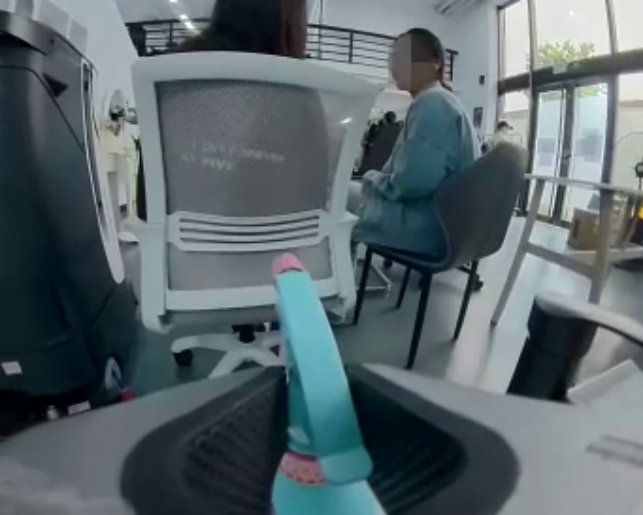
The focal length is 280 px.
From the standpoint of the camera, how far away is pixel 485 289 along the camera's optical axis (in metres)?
1.655

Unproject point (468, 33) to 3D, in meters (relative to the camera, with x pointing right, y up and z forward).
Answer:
(3.022, 4.361, 4.313)

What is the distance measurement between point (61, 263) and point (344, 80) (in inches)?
28.04

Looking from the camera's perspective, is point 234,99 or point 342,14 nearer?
point 234,99

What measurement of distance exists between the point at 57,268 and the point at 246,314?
1.464 feet

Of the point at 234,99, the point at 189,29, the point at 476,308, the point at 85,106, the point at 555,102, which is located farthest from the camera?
the point at 189,29

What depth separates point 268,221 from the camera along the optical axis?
1.836 feet

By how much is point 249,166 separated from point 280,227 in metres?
0.142

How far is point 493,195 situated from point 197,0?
6815 mm

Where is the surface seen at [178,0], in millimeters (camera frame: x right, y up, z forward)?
(-2933, 5240, 4057)

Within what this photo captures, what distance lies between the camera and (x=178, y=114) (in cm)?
38.9

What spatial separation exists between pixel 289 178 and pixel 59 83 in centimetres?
57.5

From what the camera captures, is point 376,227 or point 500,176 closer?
point 500,176

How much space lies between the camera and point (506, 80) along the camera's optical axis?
411.6cm

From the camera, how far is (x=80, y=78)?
0.508 metres

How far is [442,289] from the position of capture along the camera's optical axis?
1.661 m

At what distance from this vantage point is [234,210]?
52.2 cm

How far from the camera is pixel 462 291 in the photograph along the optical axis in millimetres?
1634

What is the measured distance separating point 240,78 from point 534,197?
1214 millimetres

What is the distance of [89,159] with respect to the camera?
632 mm

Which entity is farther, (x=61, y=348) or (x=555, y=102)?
(x=555, y=102)

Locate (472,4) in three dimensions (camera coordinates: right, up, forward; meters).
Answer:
(3.061, 4.816, 3.949)

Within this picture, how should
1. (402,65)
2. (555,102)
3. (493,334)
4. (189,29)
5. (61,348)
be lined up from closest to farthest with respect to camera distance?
1. (61,348)
2. (402,65)
3. (493,334)
4. (555,102)
5. (189,29)
